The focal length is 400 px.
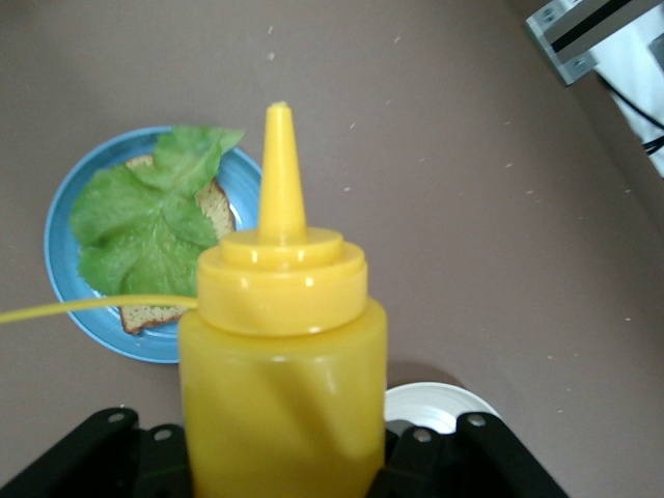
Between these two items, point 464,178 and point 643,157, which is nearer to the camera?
point 464,178

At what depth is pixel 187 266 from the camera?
0.34 metres

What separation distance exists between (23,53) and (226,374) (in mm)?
420

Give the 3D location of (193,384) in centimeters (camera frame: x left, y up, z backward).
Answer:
(2.9, -2.8, -8.3)

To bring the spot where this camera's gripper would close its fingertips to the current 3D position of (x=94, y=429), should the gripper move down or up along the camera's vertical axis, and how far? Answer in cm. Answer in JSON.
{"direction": "up", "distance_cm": 1.7}

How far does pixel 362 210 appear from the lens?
1.281 feet

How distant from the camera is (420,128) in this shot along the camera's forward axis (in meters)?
0.40

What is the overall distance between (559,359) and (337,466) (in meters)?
0.41

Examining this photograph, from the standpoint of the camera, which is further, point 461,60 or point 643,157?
point 643,157

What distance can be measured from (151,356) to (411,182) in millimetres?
287

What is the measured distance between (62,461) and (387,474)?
0.07 metres

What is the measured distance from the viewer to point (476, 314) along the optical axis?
1.330 ft

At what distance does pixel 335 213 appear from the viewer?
38.7cm

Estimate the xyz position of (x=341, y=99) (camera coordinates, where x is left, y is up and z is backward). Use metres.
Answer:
(-0.007, 0.147, -0.388)

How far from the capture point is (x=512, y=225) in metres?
0.41

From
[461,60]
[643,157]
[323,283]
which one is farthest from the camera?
[643,157]

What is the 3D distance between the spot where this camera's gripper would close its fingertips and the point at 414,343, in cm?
25.1

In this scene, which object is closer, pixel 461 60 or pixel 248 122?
pixel 248 122

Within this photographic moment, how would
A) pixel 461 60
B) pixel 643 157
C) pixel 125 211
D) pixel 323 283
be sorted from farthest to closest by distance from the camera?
pixel 643 157, pixel 461 60, pixel 125 211, pixel 323 283

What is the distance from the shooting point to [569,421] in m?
0.42

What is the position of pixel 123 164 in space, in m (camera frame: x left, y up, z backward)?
(0.175, 0.072, -0.332)

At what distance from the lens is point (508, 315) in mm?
410

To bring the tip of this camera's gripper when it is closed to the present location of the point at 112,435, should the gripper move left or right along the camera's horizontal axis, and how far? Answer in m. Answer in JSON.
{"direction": "left", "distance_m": 0.042}

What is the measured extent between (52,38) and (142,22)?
7.8 cm

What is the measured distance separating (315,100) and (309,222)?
118 millimetres

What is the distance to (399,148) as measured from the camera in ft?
1.30

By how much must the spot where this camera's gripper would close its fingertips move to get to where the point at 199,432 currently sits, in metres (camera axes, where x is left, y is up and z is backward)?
(0.018, 0.021, 0.078)
